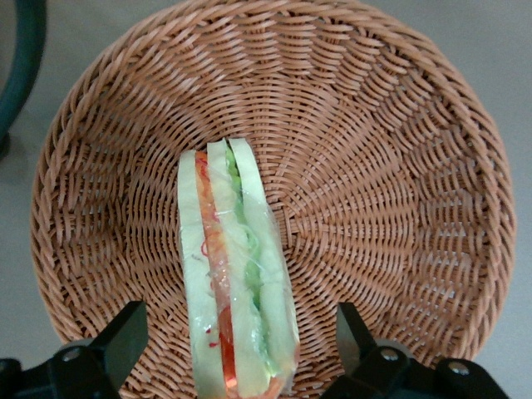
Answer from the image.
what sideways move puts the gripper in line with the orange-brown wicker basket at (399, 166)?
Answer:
10.6 cm right
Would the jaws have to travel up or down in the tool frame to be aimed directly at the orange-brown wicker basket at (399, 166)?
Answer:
up
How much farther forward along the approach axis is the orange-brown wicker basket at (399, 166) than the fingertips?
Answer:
7.7 cm
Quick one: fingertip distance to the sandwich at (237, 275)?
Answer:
2.4 cm
